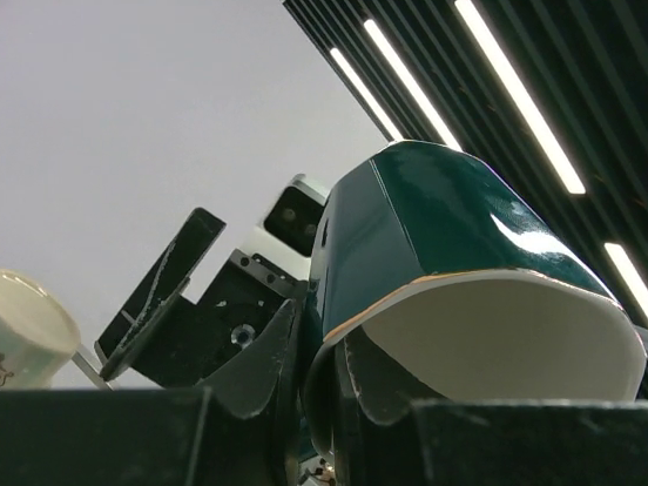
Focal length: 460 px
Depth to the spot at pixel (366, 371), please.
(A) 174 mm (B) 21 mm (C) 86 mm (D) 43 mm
C
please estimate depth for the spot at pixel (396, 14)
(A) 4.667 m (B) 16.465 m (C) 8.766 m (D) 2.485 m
D
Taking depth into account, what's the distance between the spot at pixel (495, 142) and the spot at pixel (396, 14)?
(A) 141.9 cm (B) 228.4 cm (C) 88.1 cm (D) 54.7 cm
C
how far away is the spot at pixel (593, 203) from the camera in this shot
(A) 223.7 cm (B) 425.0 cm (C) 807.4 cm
A
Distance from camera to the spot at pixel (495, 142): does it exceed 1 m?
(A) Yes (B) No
A
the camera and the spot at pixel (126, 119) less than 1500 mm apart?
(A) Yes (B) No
A
